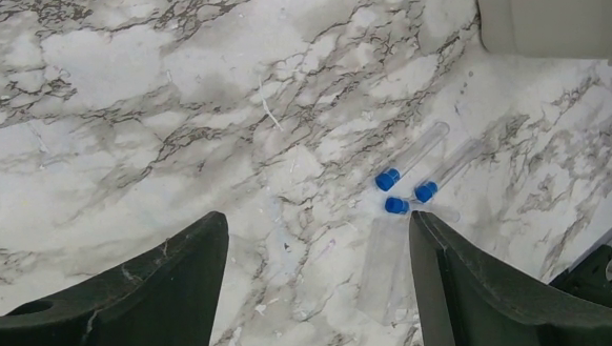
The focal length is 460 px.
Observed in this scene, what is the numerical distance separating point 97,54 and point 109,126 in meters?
0.039

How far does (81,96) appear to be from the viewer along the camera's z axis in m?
0.249

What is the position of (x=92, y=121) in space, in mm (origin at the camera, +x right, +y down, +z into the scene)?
(-114, -28, 253)

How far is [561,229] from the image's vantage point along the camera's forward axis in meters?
0.509

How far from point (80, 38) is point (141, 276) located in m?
0.196

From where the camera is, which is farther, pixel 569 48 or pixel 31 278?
pixel 569 48

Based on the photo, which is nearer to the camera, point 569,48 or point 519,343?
point 519,343

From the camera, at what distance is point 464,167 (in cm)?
40.8

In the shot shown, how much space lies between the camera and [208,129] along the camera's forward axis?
0.286 m

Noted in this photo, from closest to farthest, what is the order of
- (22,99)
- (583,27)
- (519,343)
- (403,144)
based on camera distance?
1. (519,343)
2. (22,99)
3. (583,27)
4. (403,144)

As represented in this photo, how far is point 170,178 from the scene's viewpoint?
279 millimetres

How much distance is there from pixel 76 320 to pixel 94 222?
21.2 centimetres

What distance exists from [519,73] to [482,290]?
0.410 meters

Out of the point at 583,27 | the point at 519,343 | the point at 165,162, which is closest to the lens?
the point at 519,343

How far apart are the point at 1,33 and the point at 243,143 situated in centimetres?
13.6

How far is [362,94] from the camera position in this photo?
33.9cm

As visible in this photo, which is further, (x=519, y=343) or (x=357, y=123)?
(x=357, y=123)

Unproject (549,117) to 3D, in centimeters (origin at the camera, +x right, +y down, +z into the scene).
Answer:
(26.1, -6.0, 46.6)

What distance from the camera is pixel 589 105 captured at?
0.503m

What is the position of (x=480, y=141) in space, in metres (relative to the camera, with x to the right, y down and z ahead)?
(0.163, -0.030, 0.414)

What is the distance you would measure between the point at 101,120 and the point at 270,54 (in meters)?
0.109

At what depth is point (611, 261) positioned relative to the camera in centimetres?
57.0

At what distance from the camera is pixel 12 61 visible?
23.2 cm
